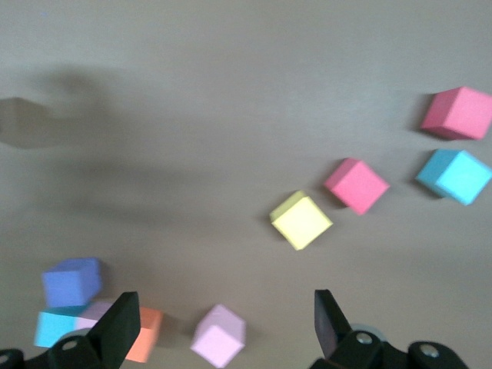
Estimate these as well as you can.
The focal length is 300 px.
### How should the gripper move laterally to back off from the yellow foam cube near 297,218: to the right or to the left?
left

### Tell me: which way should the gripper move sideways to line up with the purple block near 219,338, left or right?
left

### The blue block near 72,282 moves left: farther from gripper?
yes

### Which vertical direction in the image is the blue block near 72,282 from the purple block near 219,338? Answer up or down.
up

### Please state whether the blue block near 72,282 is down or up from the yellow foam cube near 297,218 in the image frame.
down

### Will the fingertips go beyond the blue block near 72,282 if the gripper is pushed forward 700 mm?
yes

